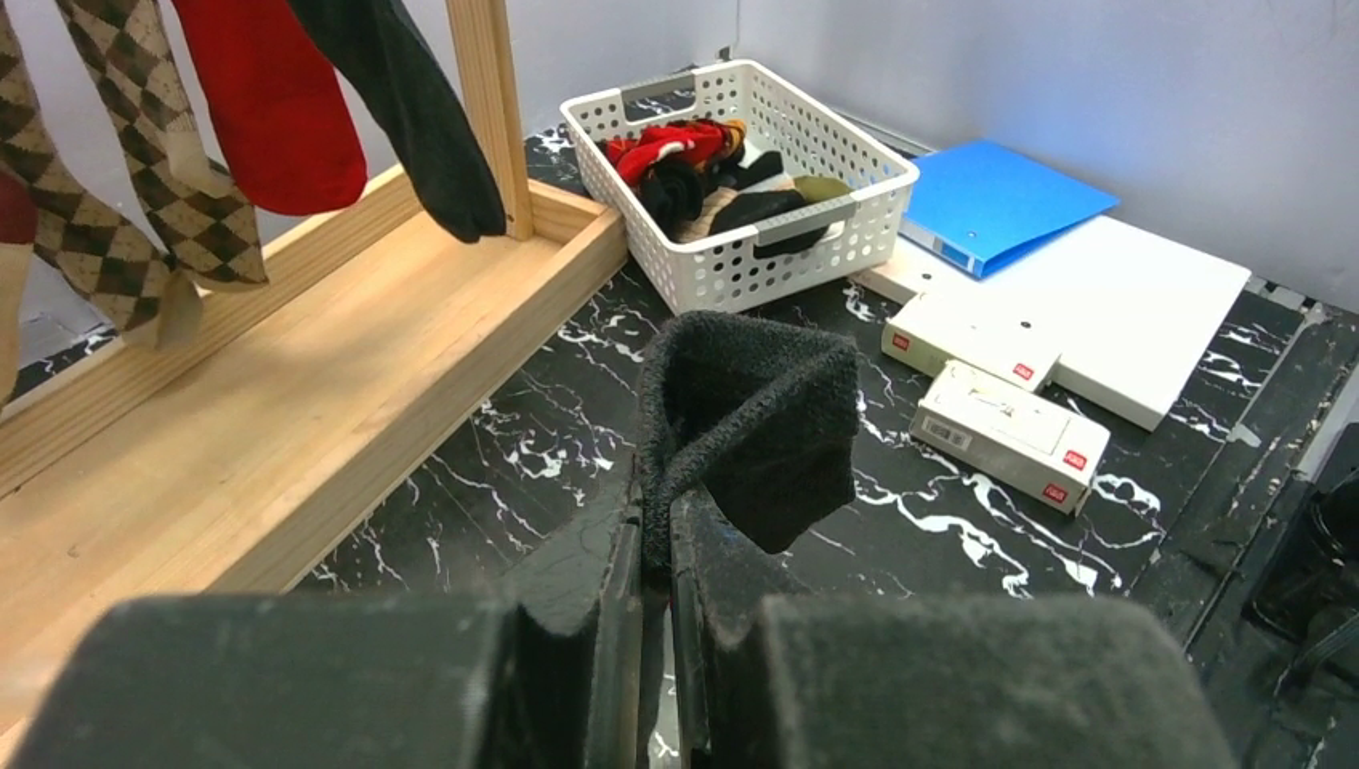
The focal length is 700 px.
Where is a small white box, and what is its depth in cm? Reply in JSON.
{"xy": [987, 423], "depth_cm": 45.1}
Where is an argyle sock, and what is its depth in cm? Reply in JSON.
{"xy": [201, 220], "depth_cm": 43.8}
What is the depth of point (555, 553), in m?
0.093
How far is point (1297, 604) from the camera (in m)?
0.394
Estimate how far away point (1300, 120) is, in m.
0.554
